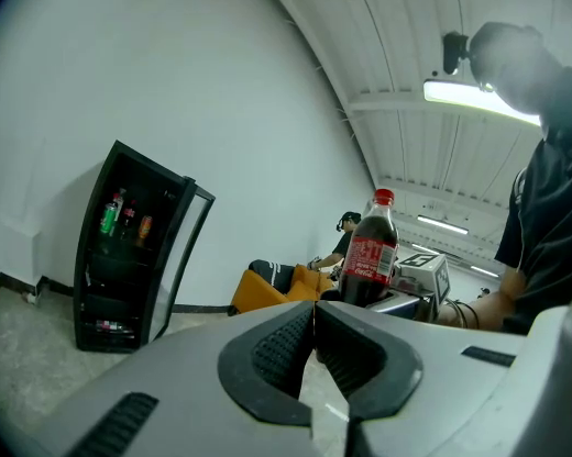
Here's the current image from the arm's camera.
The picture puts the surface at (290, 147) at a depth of 1.44 m.
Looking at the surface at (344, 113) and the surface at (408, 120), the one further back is the surface at (344, 113).
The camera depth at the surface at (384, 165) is 2.39 m.
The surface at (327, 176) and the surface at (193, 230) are 1.55 m apart.
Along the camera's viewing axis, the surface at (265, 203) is 1.47 m out.
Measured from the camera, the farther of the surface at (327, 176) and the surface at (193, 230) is the surface at (327, 176).
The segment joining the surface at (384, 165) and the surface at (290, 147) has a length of 1.89 m.
